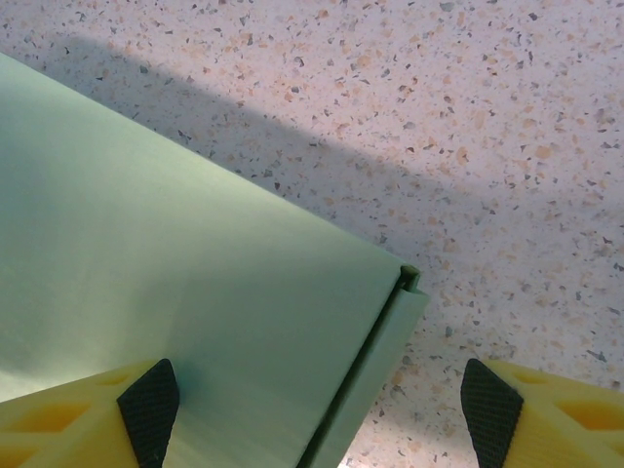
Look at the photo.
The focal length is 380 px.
What distance is point x=96, y=367 from the camera at?
A) 10.0 cm
B) 2.2 cm
C) 4.6 cm
Answer: A)
What depth does the camera see the paper box at x=195, y=292 at?
A) 6.7 cm
B) 9.6 cm
Answer: B)
How far away does point x=516, y=84 sit from the point where this was shot?
A) 12.2 cm
B) 6.7 cm
Answer: A)
Need depth of point x=539, y=436 from the camera.
A) 15.7 cm
B) 6.3 cm
C) 4.0 cm
D) 10.0 cm
Answer: B)
Please report the distance between the lens and point x=493, y=413.
A) 11.7 cm
B) 17.6 cm
C) 7.8 cm
D) 5.2 cm
Answer: C)
I want to know how far point x=135, y=437 is from the camera.
A) 12.0 cm
B) 7.4 cm
Answer: B)
